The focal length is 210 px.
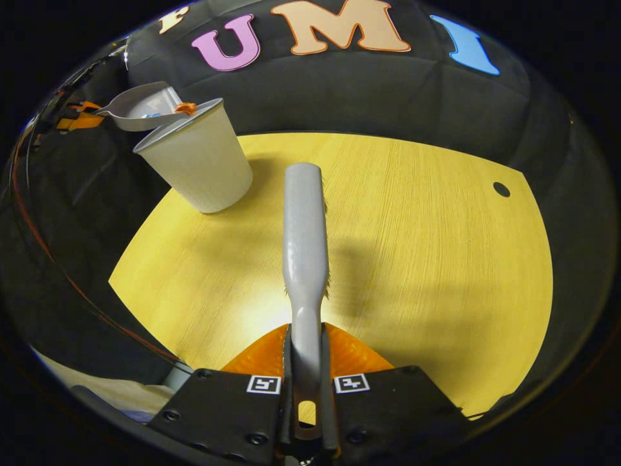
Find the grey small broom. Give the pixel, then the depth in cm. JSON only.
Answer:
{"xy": [305, 239], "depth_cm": 12.2}

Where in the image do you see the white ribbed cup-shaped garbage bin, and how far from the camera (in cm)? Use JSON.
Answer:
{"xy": [198, 165], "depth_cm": 23.9}

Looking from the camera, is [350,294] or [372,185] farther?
[372,185]

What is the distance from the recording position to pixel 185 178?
0.248 m

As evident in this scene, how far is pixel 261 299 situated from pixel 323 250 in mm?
151

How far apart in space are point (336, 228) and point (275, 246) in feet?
0.278

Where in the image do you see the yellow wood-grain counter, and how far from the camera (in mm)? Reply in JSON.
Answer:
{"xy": [395, 259], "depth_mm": 231}

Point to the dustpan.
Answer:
(140,107)

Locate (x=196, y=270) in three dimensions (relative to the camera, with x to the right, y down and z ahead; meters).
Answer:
(-0.169, 0.062, 0.269)

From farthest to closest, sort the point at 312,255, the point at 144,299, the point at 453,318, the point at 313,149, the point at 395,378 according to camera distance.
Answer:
the point at 313,149 → the point at 144,299 → the point at 453,318 → the point at 312,255 → the point at 395,378

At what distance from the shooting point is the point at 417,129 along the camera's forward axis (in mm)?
372

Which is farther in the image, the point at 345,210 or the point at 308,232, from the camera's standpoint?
the point at 345,210

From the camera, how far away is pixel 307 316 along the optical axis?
0.348 ft

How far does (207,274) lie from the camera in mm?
262

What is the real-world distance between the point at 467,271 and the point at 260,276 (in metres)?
0.264

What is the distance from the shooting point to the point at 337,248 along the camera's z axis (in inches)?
9.97

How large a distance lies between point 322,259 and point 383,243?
15.3 cm

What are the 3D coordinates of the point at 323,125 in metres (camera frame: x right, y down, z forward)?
(0.033, -0.304, 0.454)

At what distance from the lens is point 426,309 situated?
190 mm

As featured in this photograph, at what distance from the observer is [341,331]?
4.50 inches

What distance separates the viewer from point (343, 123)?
431 mm
